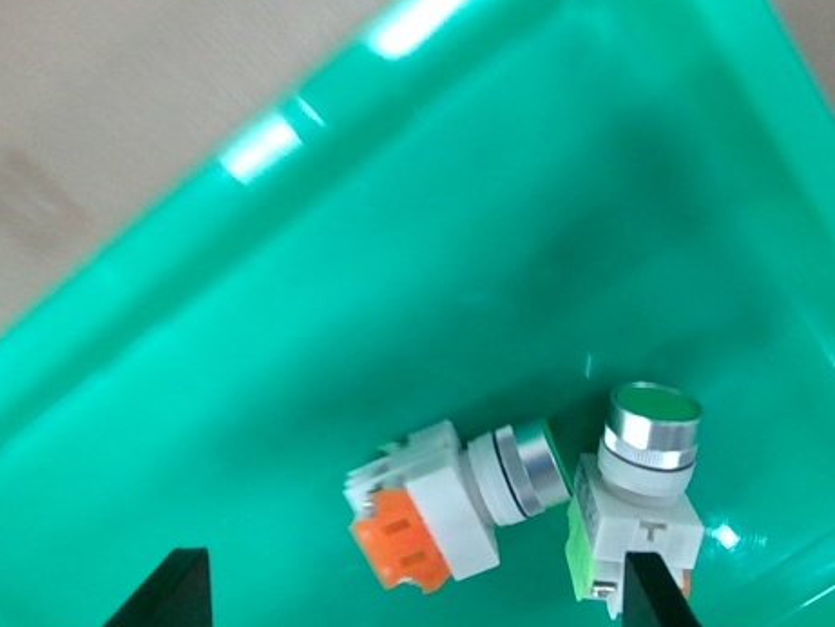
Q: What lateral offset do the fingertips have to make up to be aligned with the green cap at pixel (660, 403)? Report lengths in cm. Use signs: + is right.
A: +6.8
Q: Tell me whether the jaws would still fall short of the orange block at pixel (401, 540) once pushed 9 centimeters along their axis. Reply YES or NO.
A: NO
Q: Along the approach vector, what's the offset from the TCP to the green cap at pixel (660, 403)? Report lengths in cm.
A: 4.5
